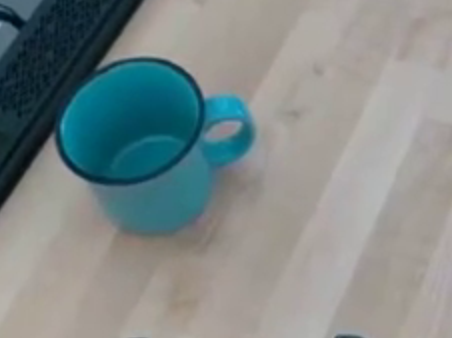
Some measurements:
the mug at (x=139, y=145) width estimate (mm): 129
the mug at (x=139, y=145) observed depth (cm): 53.8
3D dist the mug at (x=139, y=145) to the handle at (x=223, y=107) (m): 0.088
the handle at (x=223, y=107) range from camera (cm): 48.2
